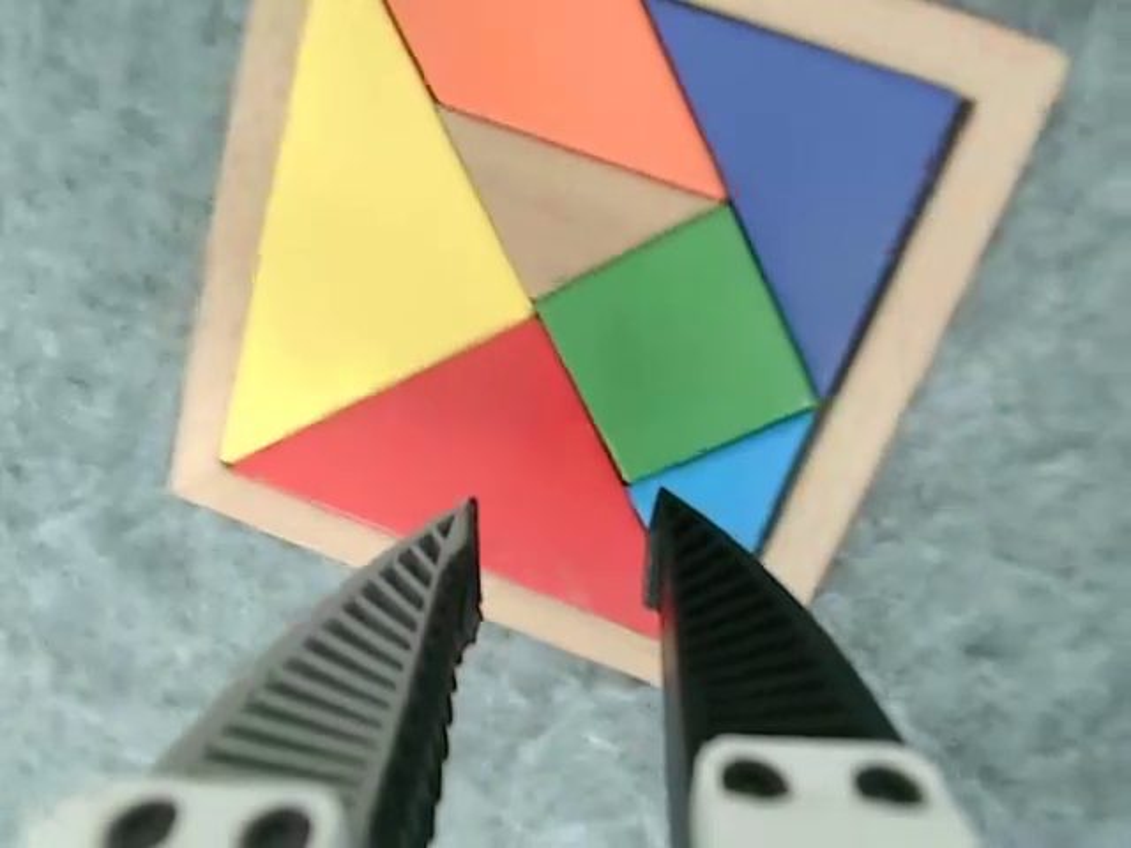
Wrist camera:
Before the grasp: does the green square fit within a 0.7 inches grip aperture? (yes/no)
=> No.
The square wooden tray is how far from the camera? Round it.
=> ~5 inches.
How far off is the red triangle at <478, 458> from the wood-coloured triangle at <566, 202>? Round it.
=> ~2 inches.
How far is it from the yellow triangle at <364, 246> over to the light blue triangle at <734, 477>? Round it.
=> ~3 inches.
